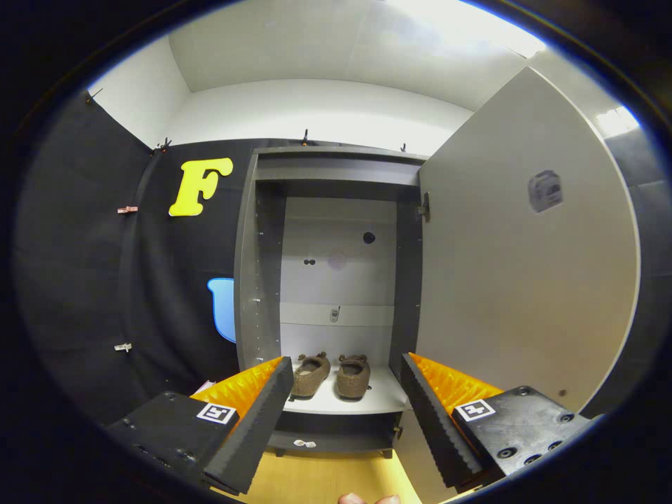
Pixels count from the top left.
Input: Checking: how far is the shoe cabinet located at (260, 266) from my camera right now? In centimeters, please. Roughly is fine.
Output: 49
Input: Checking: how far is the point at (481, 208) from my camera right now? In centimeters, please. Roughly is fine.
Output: 25
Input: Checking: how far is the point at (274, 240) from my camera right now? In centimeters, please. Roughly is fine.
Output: 59
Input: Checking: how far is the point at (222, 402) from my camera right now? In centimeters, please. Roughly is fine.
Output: 8
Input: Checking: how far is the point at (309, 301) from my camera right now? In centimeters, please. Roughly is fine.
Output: 65
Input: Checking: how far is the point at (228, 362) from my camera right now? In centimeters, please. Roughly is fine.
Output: 73
